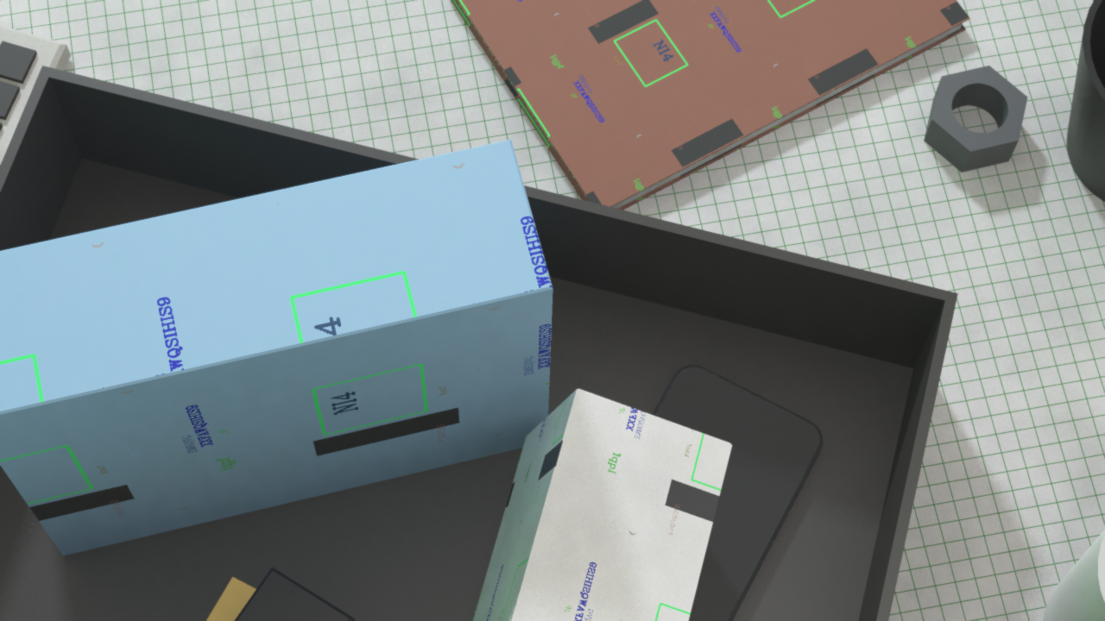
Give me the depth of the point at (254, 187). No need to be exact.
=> roughly 902 mm
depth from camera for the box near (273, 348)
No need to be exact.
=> roughly 718 mm
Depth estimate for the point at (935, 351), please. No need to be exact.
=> roughly 815 mm
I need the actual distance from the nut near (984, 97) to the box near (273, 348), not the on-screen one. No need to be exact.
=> roughly 375 mm
